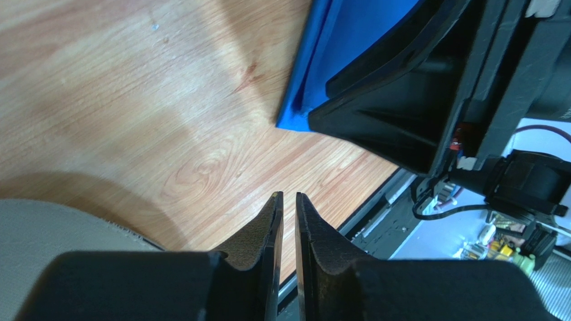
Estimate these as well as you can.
How far back from the lens is the spot at (454,35)? Measure in mm. No need to be exact.
116 millimetres
More than 100 millimetres between the camera and the spot at (304,162)? Yes or no?
yes
Estimate depth: the spot at (260,253). Measure in mm. No need to be exact.
75 millimetres
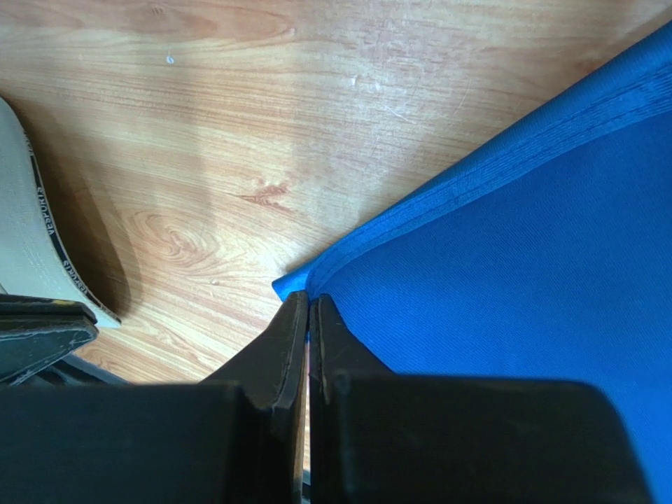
How far back from the lens is the spot at (58,350)? Measure in mm. No need to be exact.
166 millimetres
More than 360 millimetres between the camera and the spot at (89,315)? Yes or no?
no
Estimate depth: the spot at (349,264). Measure in mm. No need to be exact.
174 millimetres
